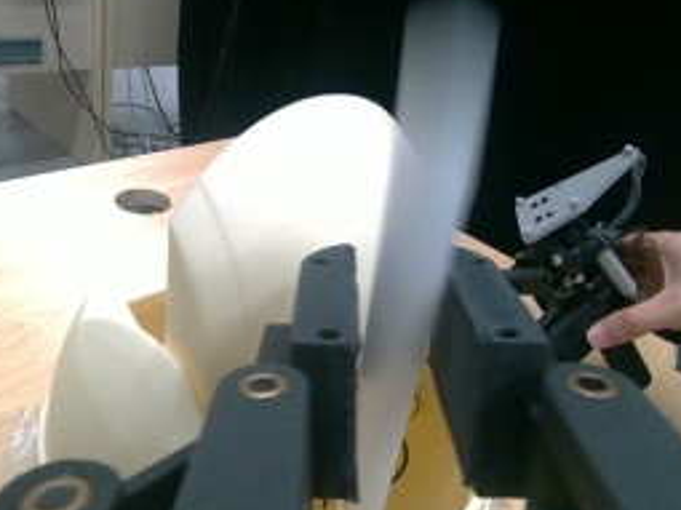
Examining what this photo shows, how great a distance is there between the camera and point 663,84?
1072 millimetres

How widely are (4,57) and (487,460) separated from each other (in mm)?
1675

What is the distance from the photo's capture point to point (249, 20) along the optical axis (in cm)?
152.2

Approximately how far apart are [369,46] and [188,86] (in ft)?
1.65

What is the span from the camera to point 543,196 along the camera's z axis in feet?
1.25

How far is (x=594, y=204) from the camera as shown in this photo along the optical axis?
38.9cm

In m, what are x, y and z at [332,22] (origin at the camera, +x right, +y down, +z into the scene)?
(-0.022, -0.620, 1.553)

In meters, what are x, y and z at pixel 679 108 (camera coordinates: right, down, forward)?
(0.622, -0.269, 1.066)

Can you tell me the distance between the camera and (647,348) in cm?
50.3

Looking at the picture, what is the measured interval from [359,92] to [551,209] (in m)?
1.26

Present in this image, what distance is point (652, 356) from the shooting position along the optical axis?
495 millimetres

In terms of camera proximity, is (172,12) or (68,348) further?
(172,12)

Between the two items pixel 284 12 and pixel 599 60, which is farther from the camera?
pixel 284 12

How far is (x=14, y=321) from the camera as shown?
1.211ft

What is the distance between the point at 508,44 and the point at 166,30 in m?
1.01

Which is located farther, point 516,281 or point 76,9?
point 76,9

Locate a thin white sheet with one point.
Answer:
[423,209]

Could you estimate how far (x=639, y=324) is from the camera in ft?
1.15
